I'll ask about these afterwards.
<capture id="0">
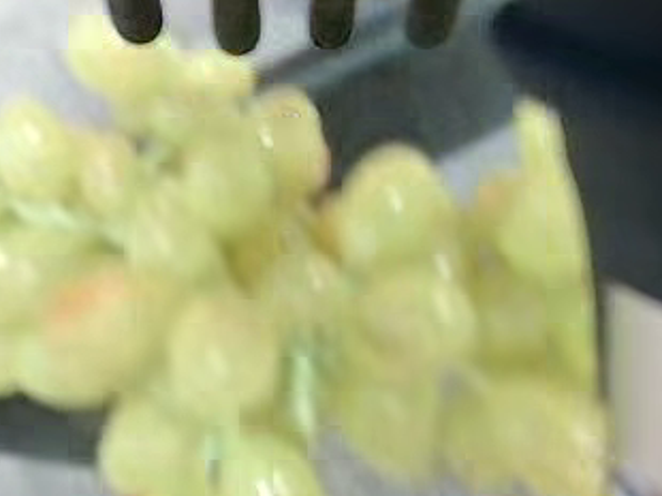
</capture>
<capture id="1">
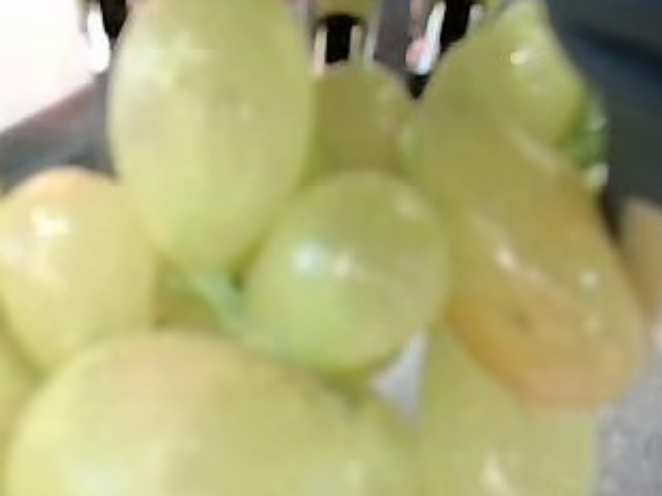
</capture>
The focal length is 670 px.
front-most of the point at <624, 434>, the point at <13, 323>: point at <13, 323>
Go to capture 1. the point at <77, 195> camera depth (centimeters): 7.7
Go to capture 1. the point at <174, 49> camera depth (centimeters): 7.6
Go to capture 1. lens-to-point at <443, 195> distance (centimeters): 8.5
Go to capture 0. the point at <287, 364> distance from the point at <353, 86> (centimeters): 13.6
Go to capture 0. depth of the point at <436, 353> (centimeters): 13.1
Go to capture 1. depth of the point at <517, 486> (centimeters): 8.2
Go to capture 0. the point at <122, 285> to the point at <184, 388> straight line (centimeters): 2.4
